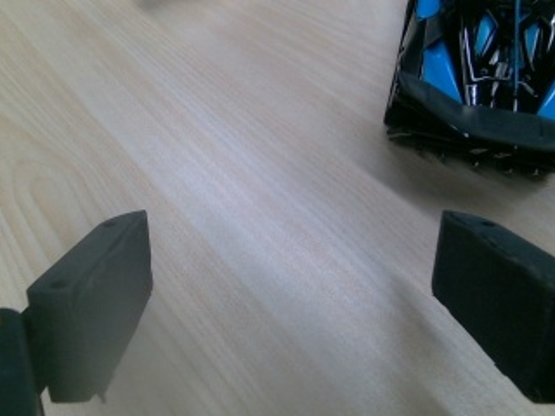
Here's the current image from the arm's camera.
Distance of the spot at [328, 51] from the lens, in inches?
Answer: roughly 6.9 in
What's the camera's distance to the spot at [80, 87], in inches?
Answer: roughly 6.8 in
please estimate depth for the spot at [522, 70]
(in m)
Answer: roughly 0.126 m
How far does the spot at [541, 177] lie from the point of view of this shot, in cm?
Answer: roughly 13.8 cm
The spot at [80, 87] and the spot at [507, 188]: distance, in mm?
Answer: roughly 185 mm
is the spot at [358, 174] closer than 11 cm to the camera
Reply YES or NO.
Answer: NO
